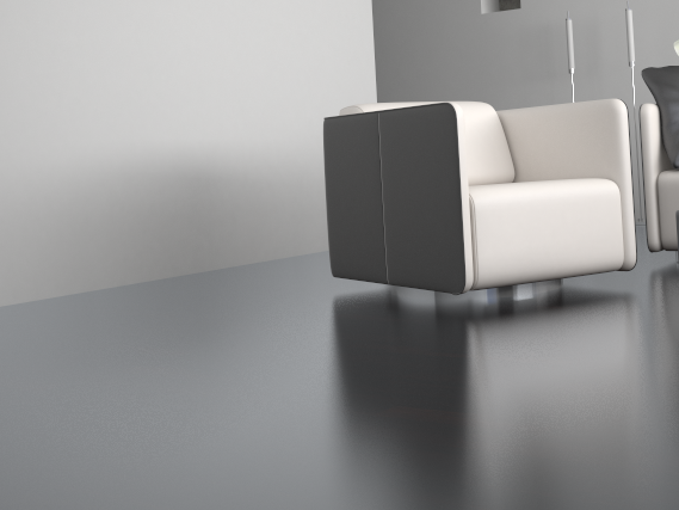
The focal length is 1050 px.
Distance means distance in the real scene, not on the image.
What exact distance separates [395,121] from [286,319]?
30.3 inches

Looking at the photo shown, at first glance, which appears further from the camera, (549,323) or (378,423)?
(549,323)

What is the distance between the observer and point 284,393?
231cm

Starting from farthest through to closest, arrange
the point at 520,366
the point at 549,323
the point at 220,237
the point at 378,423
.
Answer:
the point at 220,237 > the point at 549,323 > the point at 520,366 > the point at 378,423

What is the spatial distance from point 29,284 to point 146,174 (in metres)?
0.77

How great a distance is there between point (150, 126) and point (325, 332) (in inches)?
80.1

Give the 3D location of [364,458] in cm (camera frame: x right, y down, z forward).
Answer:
(4, 33, 179)

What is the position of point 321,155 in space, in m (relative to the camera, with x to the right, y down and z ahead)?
(-0.10, -0.55, 5.80)

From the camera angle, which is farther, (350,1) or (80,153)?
(350,1)

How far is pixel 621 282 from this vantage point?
3.80m

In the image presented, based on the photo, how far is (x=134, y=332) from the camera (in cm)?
329

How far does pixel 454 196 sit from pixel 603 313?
1.91 feet

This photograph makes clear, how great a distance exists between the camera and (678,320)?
2920mm

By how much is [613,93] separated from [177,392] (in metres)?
5.11

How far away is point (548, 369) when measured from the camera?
238 cm

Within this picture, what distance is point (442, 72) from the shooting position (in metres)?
7.55

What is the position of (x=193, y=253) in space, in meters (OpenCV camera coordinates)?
(-0.68, -0.01, 5.00)

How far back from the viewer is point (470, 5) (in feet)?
24.1

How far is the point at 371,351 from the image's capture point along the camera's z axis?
2.73m

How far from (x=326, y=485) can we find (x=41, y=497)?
439 millimetres

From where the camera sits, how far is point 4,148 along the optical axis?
4136 millimetres

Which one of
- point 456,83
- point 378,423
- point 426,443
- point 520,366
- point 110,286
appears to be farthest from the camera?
point 456,83
